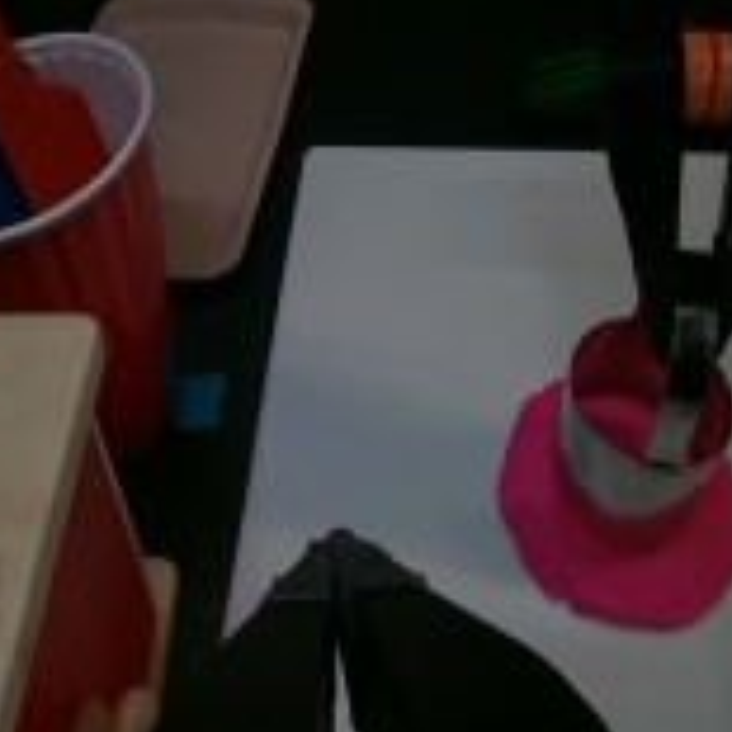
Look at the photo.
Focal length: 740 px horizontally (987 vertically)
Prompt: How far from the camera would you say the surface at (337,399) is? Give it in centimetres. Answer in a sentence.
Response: The surface at (337,399) sits 30.9 cm from the camera.

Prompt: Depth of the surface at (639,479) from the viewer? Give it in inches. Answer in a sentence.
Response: The surface at (639,479) lies at roughly 9.4 in from the camera.

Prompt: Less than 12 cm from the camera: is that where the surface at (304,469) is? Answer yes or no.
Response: no

